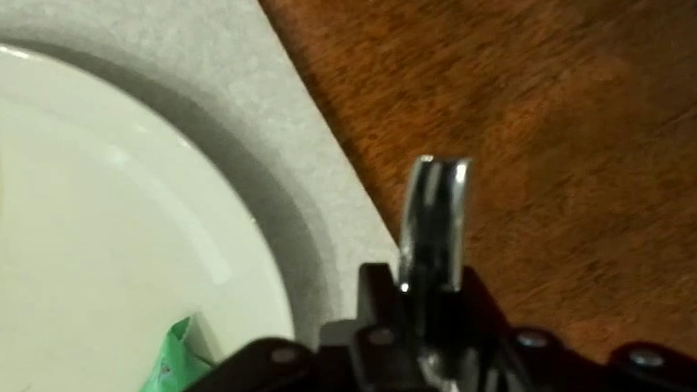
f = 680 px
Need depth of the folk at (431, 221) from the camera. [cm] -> Maybe 15.9 cm.
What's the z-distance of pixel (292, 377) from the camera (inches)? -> Roughly 4.4 in from the viewpoint.
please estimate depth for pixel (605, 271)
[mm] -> Roughly 258 mm.
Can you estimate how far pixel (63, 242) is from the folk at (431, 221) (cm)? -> I get 14.9 cm.
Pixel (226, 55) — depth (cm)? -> The depth is 22.7 cm.
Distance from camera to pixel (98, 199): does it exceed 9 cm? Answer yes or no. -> Yes.
